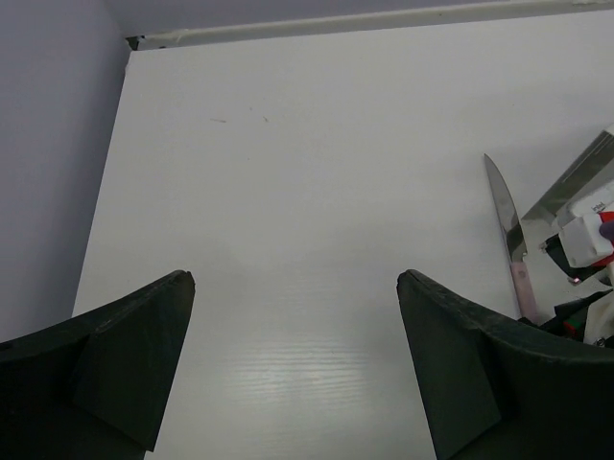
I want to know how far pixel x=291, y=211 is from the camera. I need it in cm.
around 37.7 cm

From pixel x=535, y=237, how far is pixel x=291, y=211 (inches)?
around 9.2 in

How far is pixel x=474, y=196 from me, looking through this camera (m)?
around 0.370 m

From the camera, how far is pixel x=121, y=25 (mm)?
around 515 mm

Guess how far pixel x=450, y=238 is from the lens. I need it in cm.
around 35.3 cm

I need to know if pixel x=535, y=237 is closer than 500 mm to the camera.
yes

